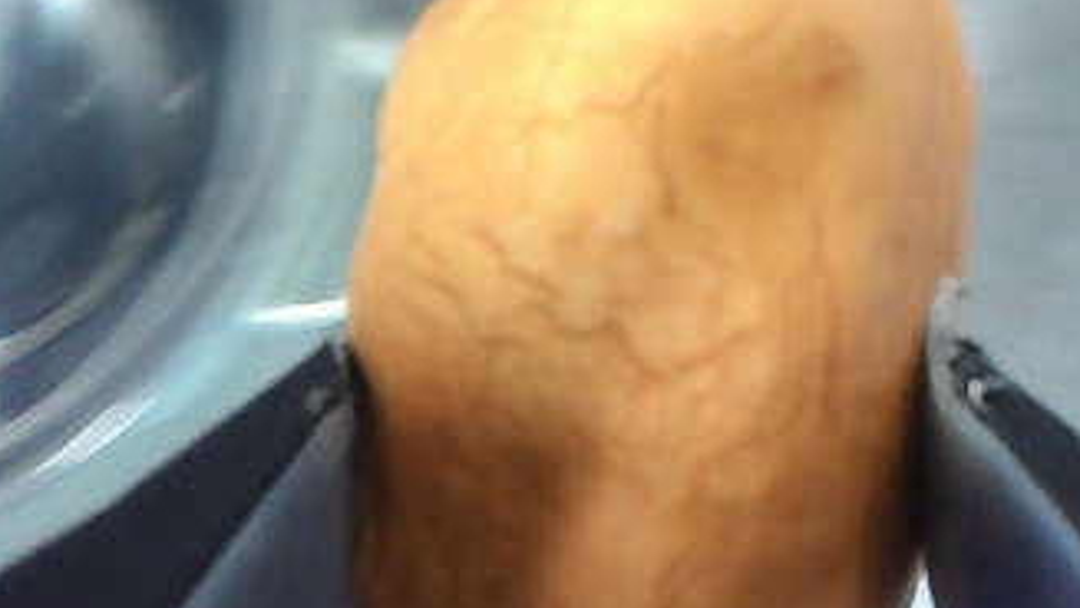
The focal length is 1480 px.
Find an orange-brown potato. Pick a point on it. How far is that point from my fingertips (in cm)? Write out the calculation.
Where the fingertips would meet: at (642, 375), depth ≈ 13.4 cm
Orange-brown potato: at (665, 223), depth ≈ 10.8 cm
Ahead = object depth − fingertip depth = 10.8 − 13.4 = -2.6 cm
Right of the fingertips ≈ 0.2 cm
Down from the fingertips ≈ -1.6 cm
Straight-line distance = √(ahead² + right² + down²) = √((-2.6)² + 0.2² + (-1.6)²) = 3.1 cm
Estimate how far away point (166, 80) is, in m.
0.436
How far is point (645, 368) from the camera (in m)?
0.106
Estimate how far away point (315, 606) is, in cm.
11.2
